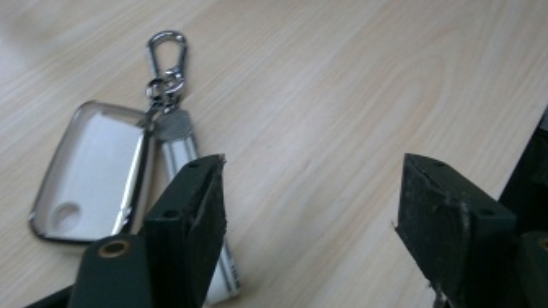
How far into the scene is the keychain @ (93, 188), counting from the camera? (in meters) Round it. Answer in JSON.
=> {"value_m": 0.15}
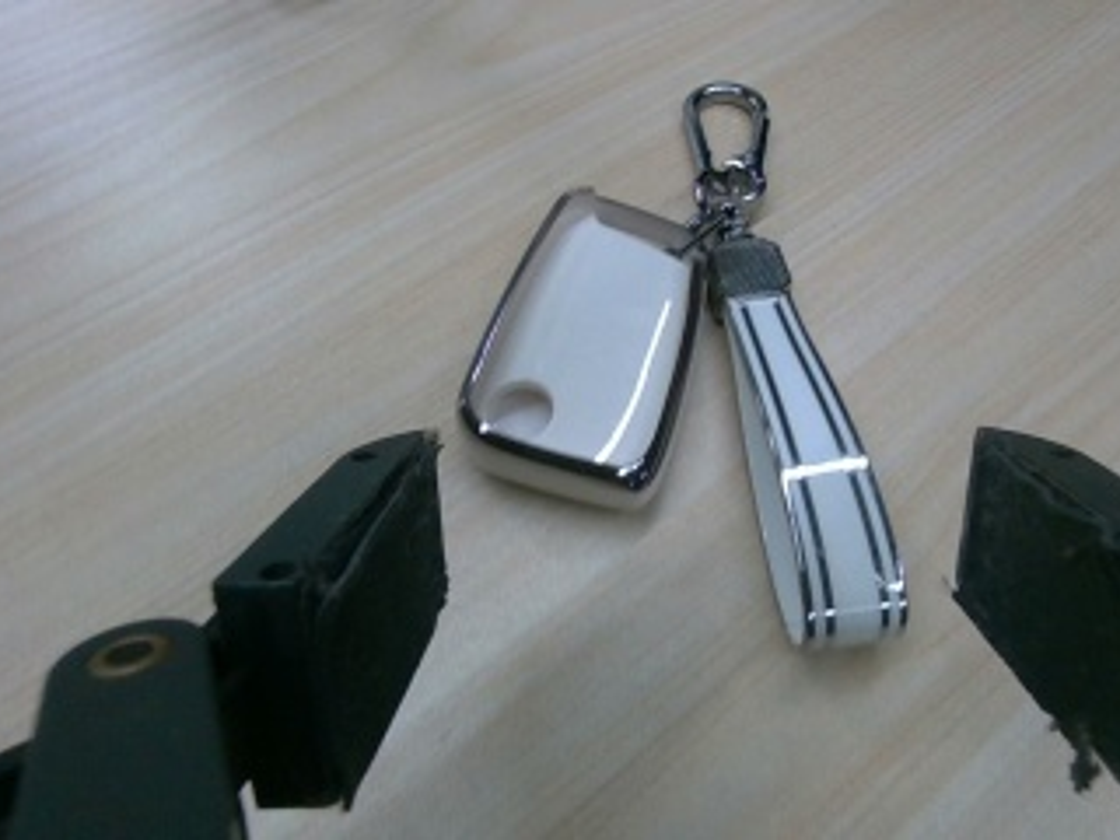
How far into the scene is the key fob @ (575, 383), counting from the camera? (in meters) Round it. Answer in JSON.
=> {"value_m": 0.15}
